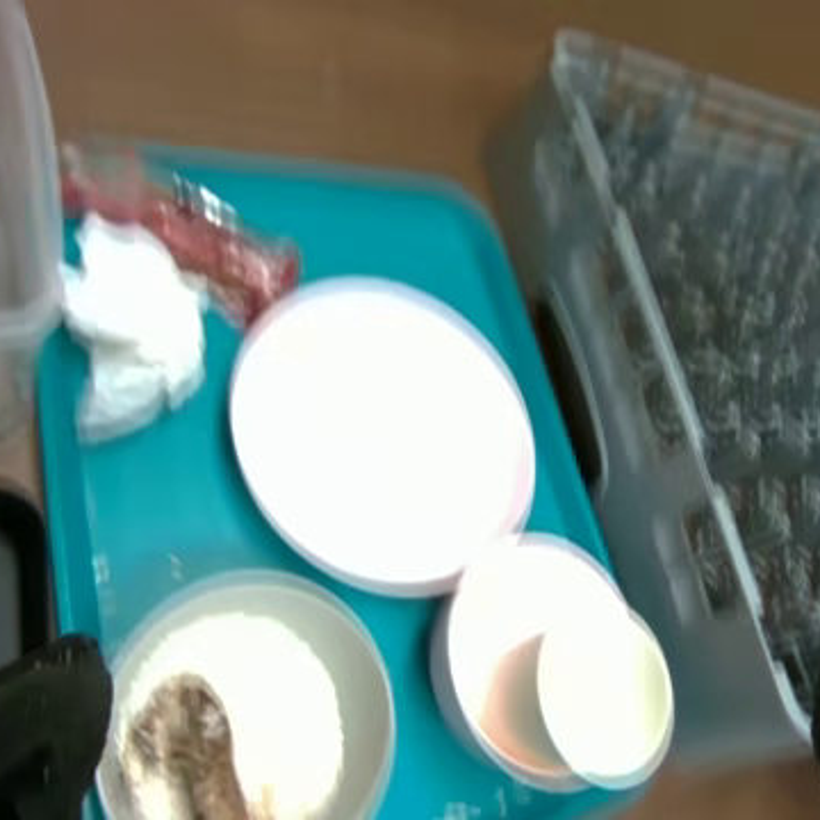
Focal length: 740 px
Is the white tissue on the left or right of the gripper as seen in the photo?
left
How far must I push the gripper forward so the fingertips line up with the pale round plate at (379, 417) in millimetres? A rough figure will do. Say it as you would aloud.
three hundred twenty-two millimetres
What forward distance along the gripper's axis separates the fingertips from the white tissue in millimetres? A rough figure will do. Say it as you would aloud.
two hundred seventy-eight millimetres
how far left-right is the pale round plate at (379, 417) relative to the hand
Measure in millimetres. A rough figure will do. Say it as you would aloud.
left fifty-one millimetres
